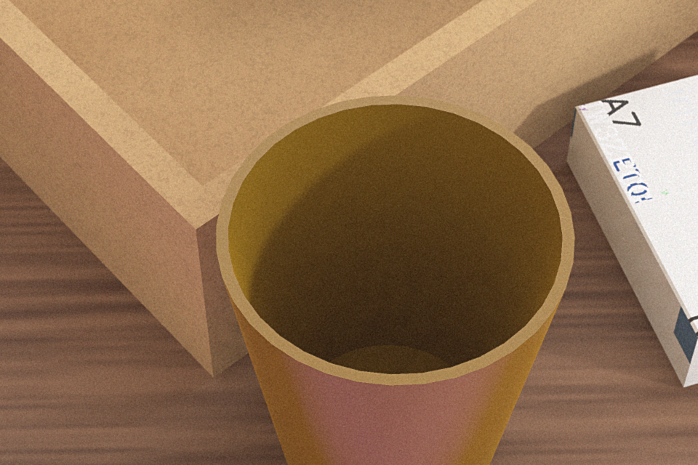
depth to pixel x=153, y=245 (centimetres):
50
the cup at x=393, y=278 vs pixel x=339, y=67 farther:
pixel x=339, y=67
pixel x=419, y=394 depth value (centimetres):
41
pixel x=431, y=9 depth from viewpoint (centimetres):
61
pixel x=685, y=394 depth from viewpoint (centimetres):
52
